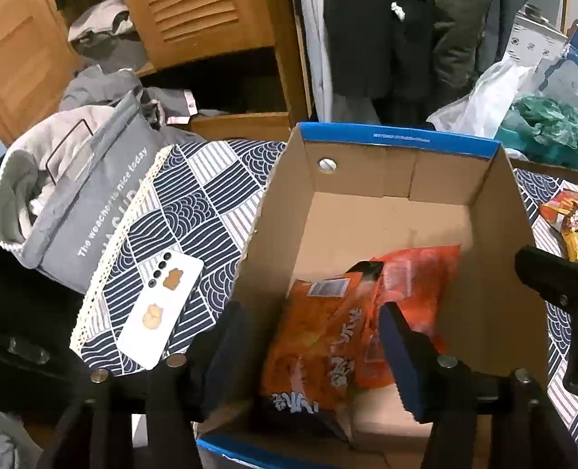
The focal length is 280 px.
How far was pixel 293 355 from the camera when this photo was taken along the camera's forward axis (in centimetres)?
18.9

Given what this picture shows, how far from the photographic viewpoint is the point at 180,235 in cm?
37.1

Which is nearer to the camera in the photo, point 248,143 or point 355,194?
point 355,194

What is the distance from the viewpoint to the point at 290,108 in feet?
2.289

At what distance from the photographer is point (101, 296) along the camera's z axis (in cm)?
33.1

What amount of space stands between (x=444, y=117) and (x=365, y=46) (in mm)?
205

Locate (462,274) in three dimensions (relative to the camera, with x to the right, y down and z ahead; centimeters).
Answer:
(19.0, 4.4, 26.0)

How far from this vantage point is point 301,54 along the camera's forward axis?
0.597m

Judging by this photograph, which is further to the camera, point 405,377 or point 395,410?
point 395,410

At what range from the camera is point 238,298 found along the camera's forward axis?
188 millimetres

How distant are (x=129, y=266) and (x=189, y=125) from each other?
0.608 meters

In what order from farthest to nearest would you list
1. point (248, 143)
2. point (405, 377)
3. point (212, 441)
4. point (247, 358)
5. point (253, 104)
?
point (253, 104)
point (248, 143)
point (247, 358)
point (212, 441)
point (405, 377)

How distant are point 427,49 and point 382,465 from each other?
61.6 centimetres

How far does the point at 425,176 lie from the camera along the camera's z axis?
0.931 ft

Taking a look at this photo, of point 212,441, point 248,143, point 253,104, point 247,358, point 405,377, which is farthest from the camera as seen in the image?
point 253,104

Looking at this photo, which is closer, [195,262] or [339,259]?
[339,259]

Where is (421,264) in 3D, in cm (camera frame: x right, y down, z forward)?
(12.7, 2.9, 24.4)

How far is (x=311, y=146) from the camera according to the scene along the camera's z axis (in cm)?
30.0

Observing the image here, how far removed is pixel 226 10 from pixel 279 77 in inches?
8.93

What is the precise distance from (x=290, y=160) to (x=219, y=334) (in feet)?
0.692

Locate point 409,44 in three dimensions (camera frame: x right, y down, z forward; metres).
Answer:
(0.223, -0.368, 0.403)

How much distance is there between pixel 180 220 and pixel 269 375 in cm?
27.1

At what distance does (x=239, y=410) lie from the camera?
7.21 inches
